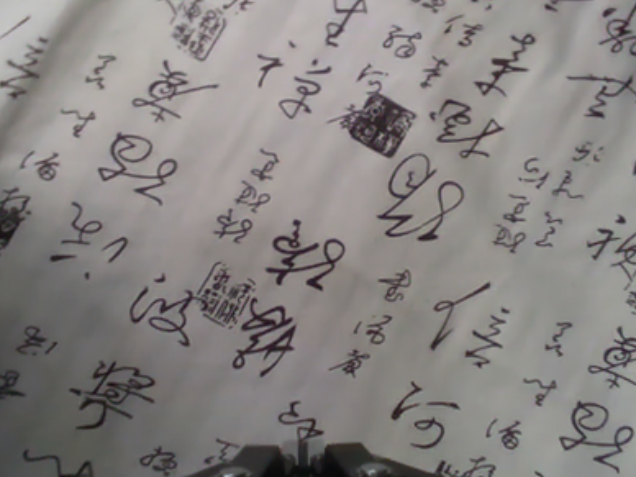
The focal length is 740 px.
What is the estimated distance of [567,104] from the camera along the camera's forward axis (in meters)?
0.444

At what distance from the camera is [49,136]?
0.427m

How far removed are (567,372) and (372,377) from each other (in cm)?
11.4

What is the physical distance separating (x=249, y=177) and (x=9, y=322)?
6.26 inches

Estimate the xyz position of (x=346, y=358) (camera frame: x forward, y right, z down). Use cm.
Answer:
(42.8, 1.7, 6.9)

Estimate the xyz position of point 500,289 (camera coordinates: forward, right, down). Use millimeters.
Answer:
(434, 107, 30)

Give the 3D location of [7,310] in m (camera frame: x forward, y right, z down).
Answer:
(0.420, -0.176, 0.041)

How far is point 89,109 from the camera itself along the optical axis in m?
0.429

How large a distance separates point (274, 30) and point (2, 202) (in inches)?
7.30

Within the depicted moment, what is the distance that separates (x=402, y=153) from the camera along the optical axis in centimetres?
43.6

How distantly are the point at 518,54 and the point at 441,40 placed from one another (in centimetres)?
4.7

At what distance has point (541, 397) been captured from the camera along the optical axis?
432mm

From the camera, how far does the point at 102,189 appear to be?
1.401 feet

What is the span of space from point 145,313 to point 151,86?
13.2 cm

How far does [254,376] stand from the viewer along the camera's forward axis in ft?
1.394

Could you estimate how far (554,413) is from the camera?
0.431 metres

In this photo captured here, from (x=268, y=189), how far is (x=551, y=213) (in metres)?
0.168

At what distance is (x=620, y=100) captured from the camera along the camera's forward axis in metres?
0.445
